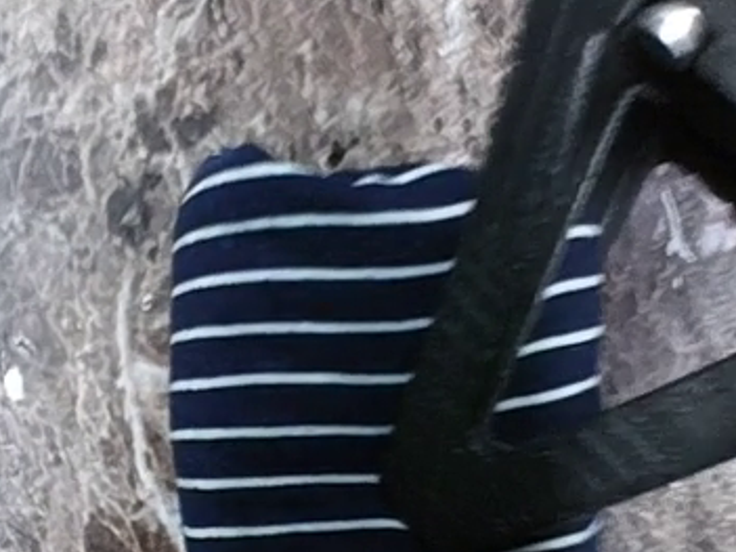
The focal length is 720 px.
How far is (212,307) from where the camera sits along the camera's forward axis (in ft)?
0.29

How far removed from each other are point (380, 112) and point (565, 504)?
0.276 feet

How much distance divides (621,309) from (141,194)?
9.9cm

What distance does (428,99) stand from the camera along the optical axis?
0.449 feet

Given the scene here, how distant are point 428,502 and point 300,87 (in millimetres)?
79

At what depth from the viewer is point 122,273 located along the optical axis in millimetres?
111

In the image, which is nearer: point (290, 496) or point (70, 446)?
point (290, 496)

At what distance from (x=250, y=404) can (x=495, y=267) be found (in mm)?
34

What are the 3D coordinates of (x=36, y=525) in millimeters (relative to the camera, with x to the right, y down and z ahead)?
(-53, 38, 100)

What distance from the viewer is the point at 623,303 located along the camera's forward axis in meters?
0.15

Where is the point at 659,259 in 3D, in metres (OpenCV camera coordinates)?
(0.065, -0.004, 0.152)

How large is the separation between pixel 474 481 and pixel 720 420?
1.11 inches

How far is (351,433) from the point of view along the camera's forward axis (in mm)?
85

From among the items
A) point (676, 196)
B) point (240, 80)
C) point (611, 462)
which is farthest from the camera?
point (676, 196)

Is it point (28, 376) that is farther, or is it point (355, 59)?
point (355, 59)

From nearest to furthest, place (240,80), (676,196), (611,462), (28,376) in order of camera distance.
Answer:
1. (611,462)
2. (28,376)
3. (240,80)
4. (676,196)

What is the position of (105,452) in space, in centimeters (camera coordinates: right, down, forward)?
(-4.2, 2.7, 10.6)

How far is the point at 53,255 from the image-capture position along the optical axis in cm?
10.8

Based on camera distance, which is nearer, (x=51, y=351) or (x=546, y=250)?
(x=546, y=250)

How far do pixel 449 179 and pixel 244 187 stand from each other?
1.04 inches

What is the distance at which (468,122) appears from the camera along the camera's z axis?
0.456 feet

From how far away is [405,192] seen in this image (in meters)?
0.09

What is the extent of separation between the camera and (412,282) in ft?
0.29
